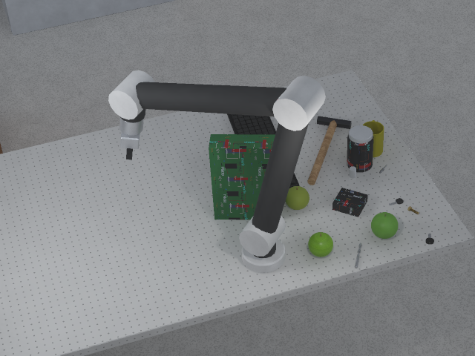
Operator: Depth to the box at 349,202, please. Roughly is fine.
Robot: ~3.2 metres
Operator: Camera distance of the hammer at 326,143? Roughly is fine.
Robot: ~3.4 metres
Operator: What is the depth value of the surface at 287,116? Roughly is fine.
Robot: ~2.6 metres
